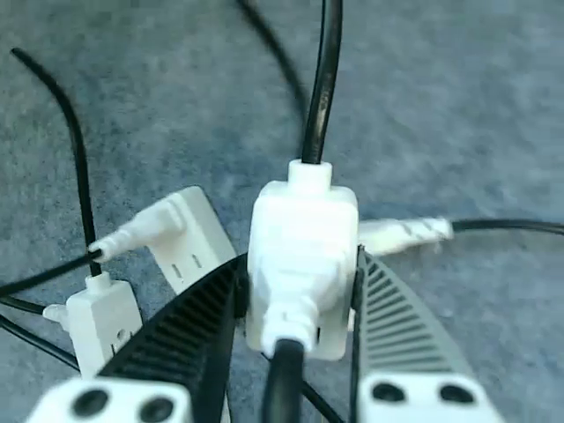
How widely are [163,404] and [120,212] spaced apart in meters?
0.157

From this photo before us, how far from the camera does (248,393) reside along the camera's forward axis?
0.661ft

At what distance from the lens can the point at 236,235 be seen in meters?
0.188

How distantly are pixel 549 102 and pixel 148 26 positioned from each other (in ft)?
0.557

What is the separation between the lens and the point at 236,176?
18.3 centimetres

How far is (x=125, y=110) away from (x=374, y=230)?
138mm

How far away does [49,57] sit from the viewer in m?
0.209

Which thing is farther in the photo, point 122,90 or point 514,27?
point 122,90

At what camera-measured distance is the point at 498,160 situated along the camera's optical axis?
14.4cm

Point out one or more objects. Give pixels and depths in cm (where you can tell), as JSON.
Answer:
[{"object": "white outlet socket", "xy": [189, 248], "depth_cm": 16.9}, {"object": "white plug", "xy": [304, 256]}]

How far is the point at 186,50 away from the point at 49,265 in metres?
0.154

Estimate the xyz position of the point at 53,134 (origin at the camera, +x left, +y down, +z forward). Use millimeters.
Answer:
(126, -43, 221)

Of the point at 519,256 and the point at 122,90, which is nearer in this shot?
the point at 519,256

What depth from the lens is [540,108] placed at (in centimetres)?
13.7

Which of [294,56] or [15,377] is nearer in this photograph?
[294,56]

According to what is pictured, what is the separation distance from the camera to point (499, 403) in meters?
0.158

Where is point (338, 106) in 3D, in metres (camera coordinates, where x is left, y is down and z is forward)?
(-0.023, -0.043, 0.161)

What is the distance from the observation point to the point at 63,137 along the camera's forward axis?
0.219 m
